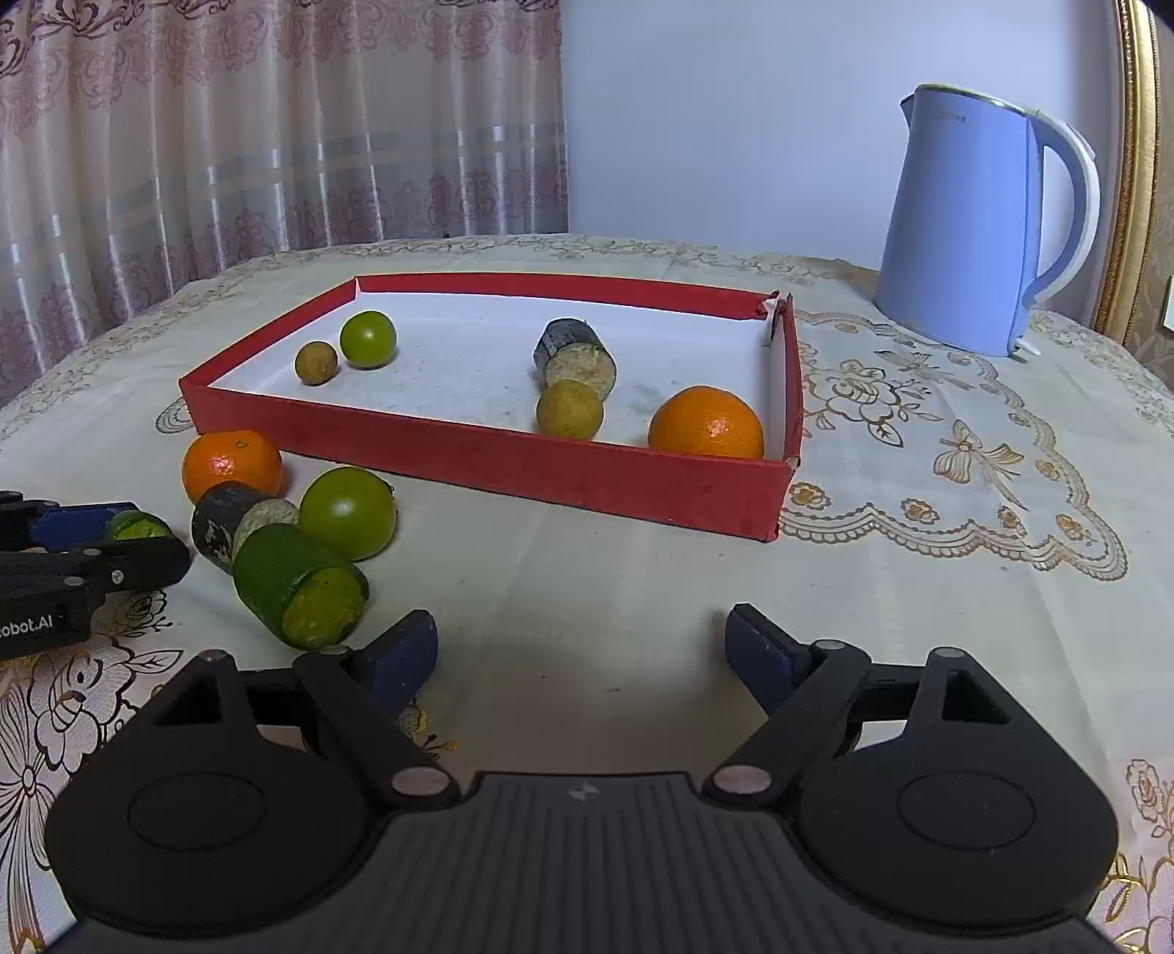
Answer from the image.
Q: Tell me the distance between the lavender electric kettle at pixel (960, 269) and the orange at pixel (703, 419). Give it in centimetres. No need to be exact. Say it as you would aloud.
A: Thirty-five centimetres.
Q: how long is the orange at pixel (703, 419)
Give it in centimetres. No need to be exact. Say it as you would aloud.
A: Four centimetres.
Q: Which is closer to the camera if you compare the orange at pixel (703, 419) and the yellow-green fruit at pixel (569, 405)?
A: The orange.
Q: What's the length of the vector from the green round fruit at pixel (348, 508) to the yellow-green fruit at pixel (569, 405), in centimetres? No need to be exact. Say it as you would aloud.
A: Ten centimetres.
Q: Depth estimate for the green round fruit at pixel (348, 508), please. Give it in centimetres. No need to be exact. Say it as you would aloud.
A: Seventeen centimetres.
